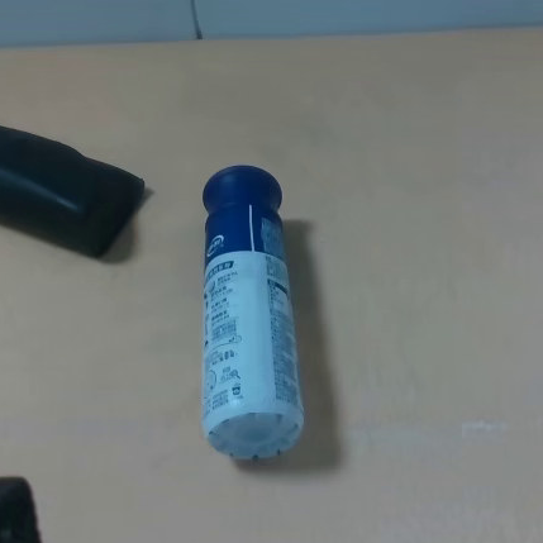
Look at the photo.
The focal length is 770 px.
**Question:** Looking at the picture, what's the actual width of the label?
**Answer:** 4.6cm

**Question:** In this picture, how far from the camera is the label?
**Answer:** 37.8cm

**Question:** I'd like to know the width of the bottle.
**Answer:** 4.6cm

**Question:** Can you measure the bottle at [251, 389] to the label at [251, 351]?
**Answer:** 2.2cm

